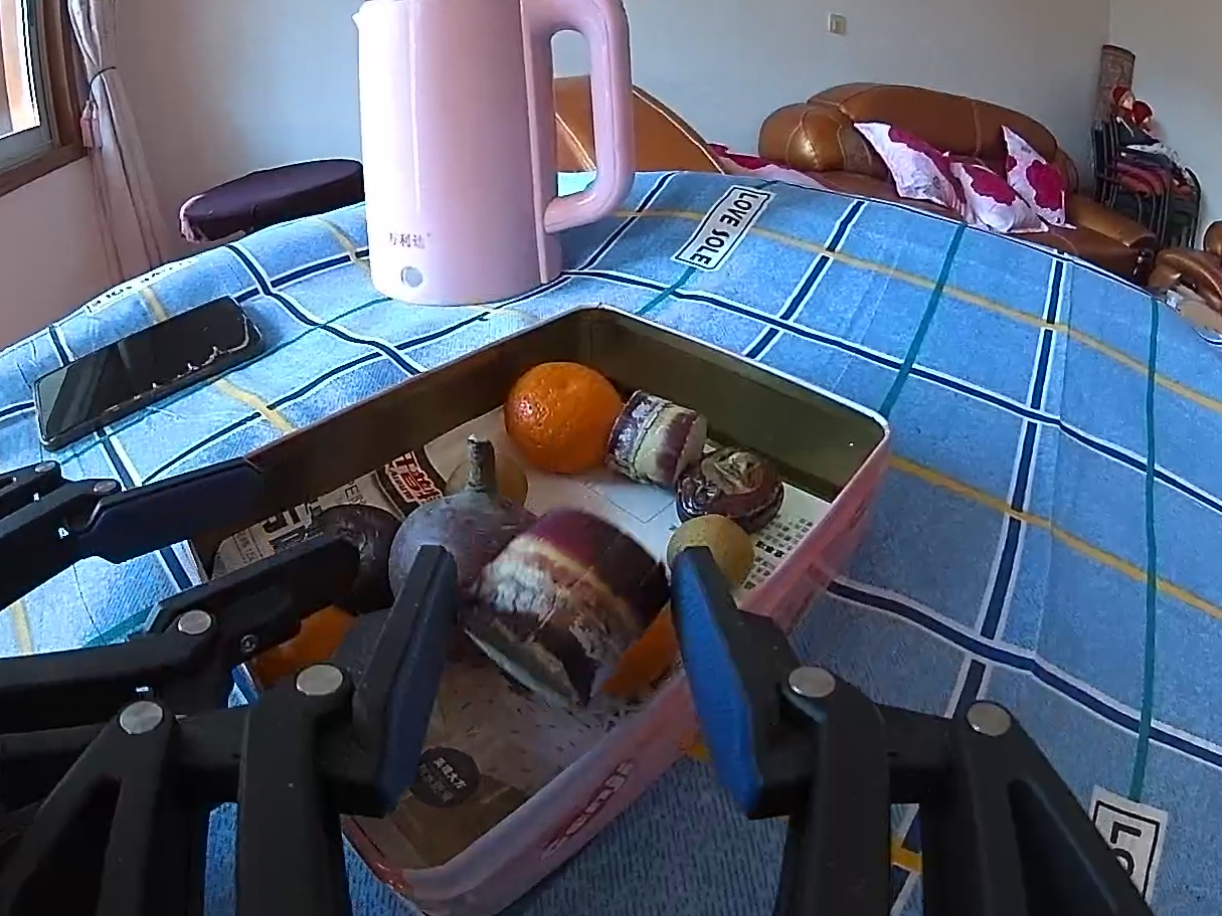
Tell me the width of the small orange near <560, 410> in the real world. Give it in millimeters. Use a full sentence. The breadth of the small orange near <560, 410> is about 42 millimeters.
